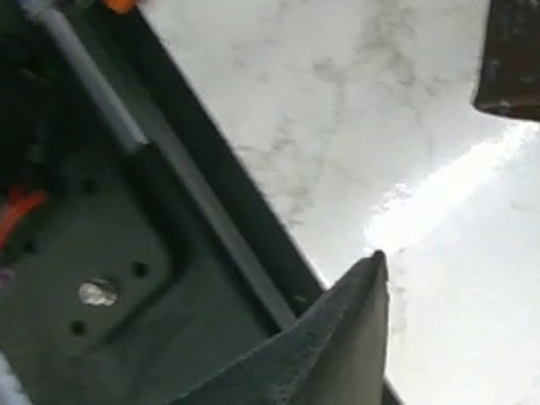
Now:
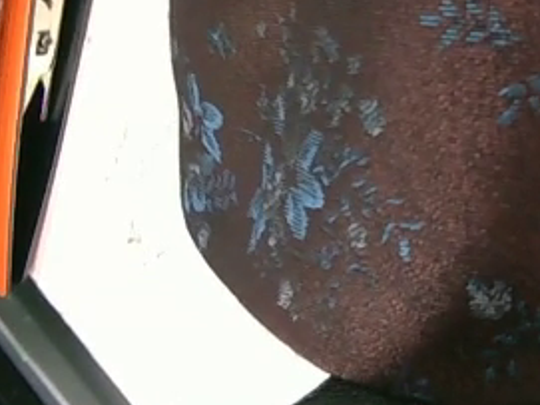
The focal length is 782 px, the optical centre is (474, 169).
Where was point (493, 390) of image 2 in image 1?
on the gripper
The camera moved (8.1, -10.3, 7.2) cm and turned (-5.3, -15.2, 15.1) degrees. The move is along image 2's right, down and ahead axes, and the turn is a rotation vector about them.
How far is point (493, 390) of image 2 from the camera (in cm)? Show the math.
Same point in image 1: it moves with the camera, so can't triangulate
Estimated depth ≈ 8.3 cm
